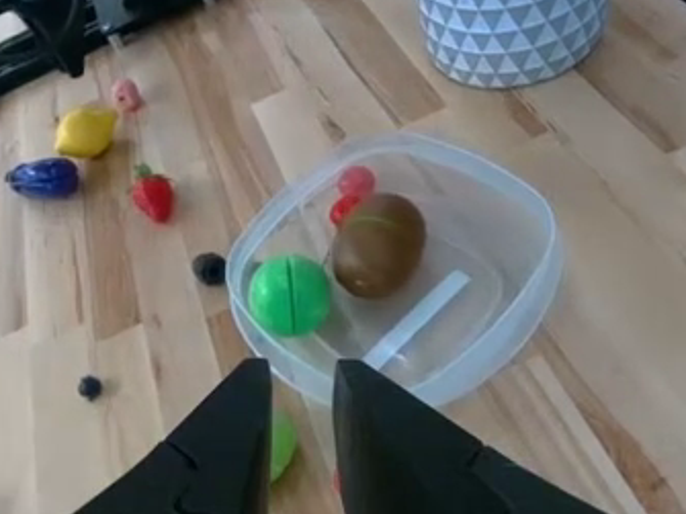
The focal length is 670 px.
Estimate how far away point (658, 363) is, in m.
0.34
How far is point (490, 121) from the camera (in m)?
0.47
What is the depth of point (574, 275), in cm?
37.9
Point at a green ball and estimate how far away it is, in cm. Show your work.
Location: (287, 291)
Opposite edges: (248, 295), (330, 295)
Apparent span = 330 - 248 = 82 px
Real span: about 4.7 cm
Distance from the camera = focal length * real span / apparent span = 670 * 4.7 / 82 = 38.4 cm
